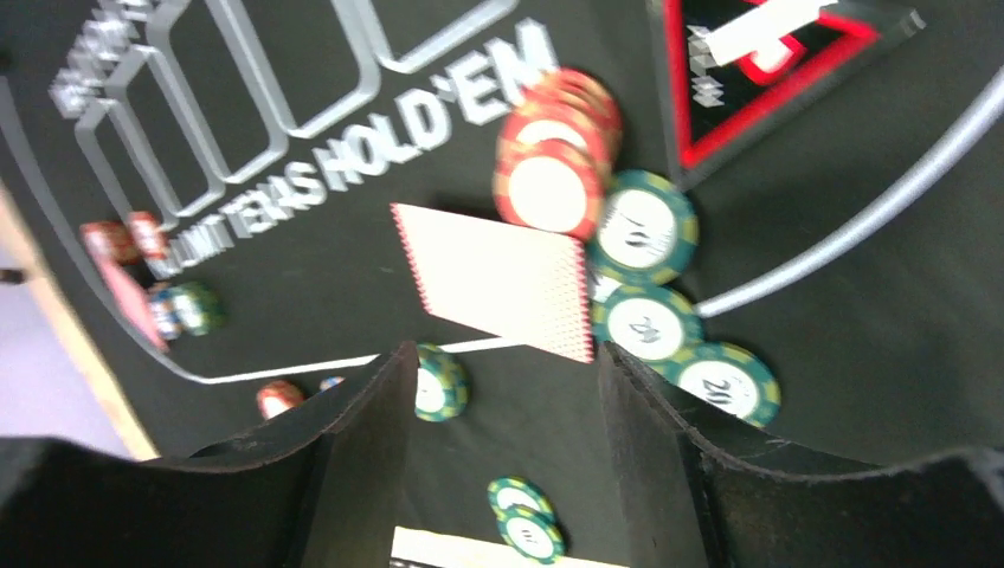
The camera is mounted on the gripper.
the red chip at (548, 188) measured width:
4.0 centimetres
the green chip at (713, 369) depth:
18.2 centimetres
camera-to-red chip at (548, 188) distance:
17.5 centimetres
